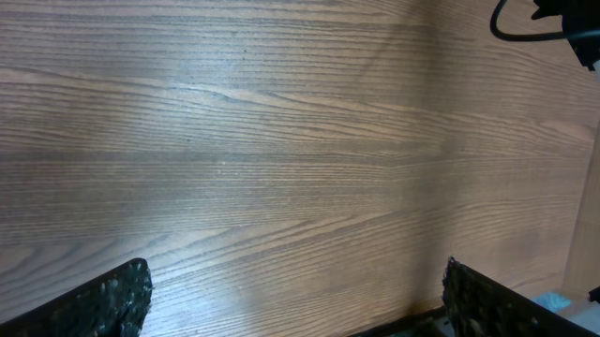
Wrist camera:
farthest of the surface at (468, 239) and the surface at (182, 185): The surface at (468, 239)
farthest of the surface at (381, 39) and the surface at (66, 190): The surface at (381, 39)
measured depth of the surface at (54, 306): 63mm
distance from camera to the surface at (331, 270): 448mm
